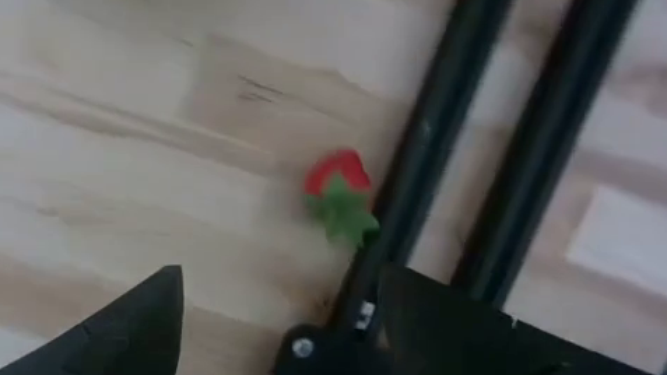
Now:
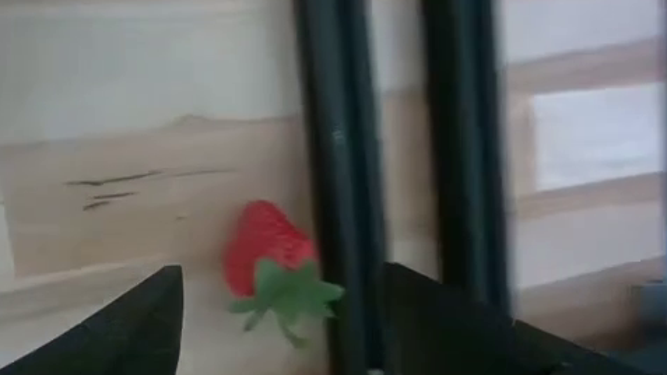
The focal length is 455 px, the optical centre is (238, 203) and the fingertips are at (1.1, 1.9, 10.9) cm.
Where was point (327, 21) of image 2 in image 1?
[459, 50]
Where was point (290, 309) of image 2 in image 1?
[335, 227]
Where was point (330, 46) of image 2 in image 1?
[452, 67]
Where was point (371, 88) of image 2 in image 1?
[466, 111]
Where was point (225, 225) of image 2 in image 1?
[321, 153]
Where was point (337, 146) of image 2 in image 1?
[422, 136]
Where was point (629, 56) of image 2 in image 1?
out of view
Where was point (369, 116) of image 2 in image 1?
[455, 129]
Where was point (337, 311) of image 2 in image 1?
[366, 243]
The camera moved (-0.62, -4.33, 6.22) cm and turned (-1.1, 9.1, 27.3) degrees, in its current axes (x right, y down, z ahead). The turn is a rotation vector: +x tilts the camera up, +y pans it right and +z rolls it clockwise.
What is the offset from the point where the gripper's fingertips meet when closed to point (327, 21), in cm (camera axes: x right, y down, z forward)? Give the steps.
Match in image 1: (459, 50)
Lens distortion: small
Corrected for the turn = (459, 50) rotated by (1.1, -9.1, -27.3) degrees = (289, -17)
Shift in x = 289 - 327 = -38 px
Pixels from centre = 289 - 238 = 51 px
Depth = (focal length × move right - pixels from centre × move ahead) / shift = (455 × (-0.62) - 51 × 6.22) / (-38) = (-282.1 - 317.22) / (-38) = -599.32 / (-38) = 15.8 cm
Right of the camera = (x - centre x) × depth / focal length = (327 - 238) × 15.8 / 455 = 3.1 cm
Down from the camera = (y - centre y) × depth / focal length = (21 - 203) × 15.8 / 455 = -6.3 cm
From the fingertips = (right, down, depth) - fingertips = (3.1, -6.3, 15.8) - (1.1, 1.9, 10.9) = (2.0, -8.2, 4.9) cm
Between the fingers? no
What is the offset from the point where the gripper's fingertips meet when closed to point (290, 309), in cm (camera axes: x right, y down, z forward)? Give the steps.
Match in image 1: (335, 227)
Lens distortion: small
Corrected for the turn = (335, 227) rotated by (1.1, -9.1, -27.3) degrees = (262, 189)
Shift in y = 189 - 309 = -120 px
Pixels from centre = 189 - 203 = -14 px
Depth = (focal length × move down - pixels from centre × move ahead) / shift = (455 × (-4.33) - (-14) × 6.22) / (-120) = (-1970.15 - (-87.08)) / (-120) = -1883.07 / (-120) = 15.7 cm
Right of the camera = (x - centre x) × depth / focal length = (290 - 238) × 15.7 / 455 = 1.8 cm
Down from the camera = (y - centre y) × depth / focal length = (309 - 203) × 15.7 / 455 = 3.7 cm
From the fingertips = (right, down, depth) - fingertips = (1.8, 3.7, 15.7) - (1.1, 1.9, 10.9) = (0.7, 1.8, 4.8) cm
Between the fingers? no
